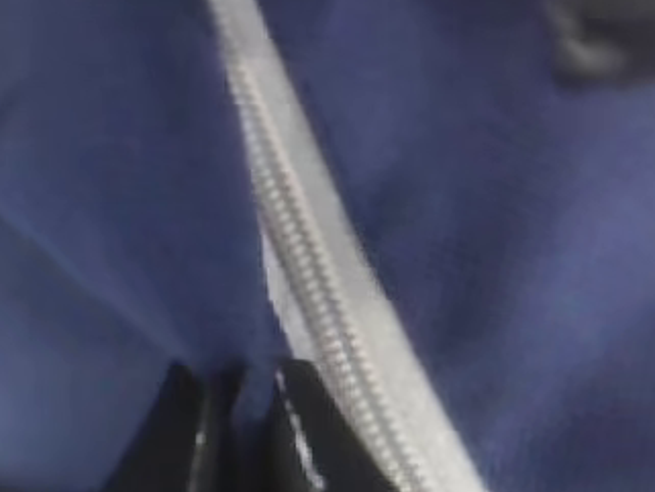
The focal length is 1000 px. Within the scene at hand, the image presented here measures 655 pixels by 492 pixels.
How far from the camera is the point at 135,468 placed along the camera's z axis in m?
0.09

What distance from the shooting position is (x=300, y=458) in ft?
0.31

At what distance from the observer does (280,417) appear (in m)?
0.10

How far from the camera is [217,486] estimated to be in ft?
0.30

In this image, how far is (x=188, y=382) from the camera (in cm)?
10.8

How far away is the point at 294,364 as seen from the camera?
0.382ft

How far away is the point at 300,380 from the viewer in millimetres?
111

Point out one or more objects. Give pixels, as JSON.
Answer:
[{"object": "zipper", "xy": [286, 203]}]

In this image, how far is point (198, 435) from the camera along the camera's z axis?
3.80 inches
